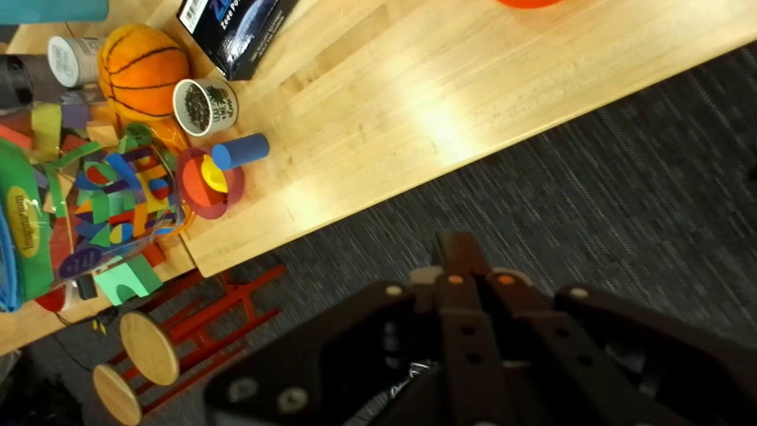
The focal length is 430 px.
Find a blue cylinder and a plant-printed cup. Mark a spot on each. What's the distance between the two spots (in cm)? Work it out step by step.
Blue cylinder: pixel (240, 151), depth ≈ 61.4 cm
Plant-printed cup: pixel (206, 107), depth ≈ 64.4 cm
Gap in the image plane ≈ 9.2 cm
Depth gap = 64.4 - 61.4 = 3.0 cm
Distance = sqrt(gap in the image plane^2 + depth gap^2) = sqrt(9.2^2 + 3.0^2) = 9.7 cm
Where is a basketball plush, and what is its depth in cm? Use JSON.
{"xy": [143, 71], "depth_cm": 61.3}
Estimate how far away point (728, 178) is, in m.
1.240
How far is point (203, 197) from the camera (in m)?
0.702
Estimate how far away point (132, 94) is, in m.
0.624
